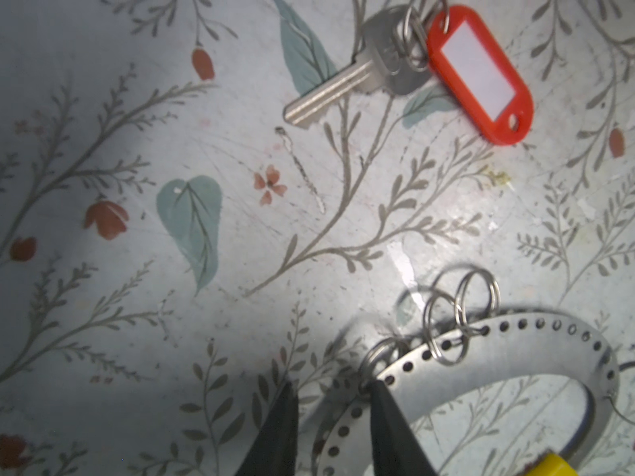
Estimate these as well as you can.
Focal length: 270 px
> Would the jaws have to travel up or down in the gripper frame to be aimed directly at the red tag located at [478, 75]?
Up.
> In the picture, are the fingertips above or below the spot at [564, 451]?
Above.
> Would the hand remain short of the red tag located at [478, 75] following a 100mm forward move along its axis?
No.
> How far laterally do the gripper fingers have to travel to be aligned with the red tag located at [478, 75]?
0.051m to the right.
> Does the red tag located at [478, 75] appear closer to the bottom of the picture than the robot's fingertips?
No.
